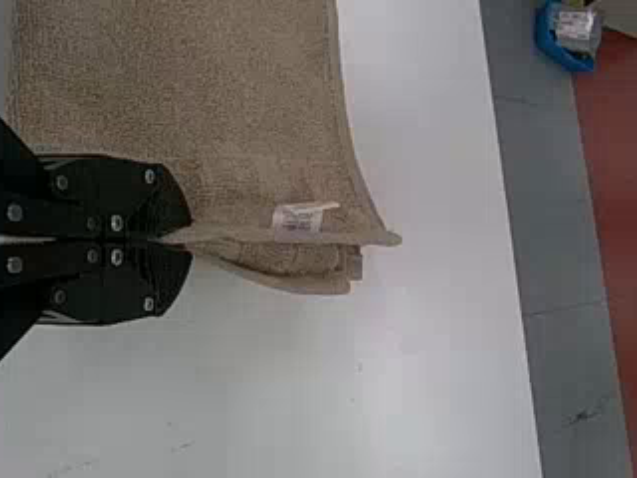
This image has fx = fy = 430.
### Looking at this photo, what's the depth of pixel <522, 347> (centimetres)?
34.2 centimetres, roughly.

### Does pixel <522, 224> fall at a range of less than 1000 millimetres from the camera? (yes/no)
no

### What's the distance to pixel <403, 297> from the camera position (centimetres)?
About 29.6 centimetres.

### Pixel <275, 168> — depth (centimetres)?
It's about 25.6 centimetres away.

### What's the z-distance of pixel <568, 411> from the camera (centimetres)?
156.8 centimetres, roughly.

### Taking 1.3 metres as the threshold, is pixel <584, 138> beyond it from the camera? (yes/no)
yes

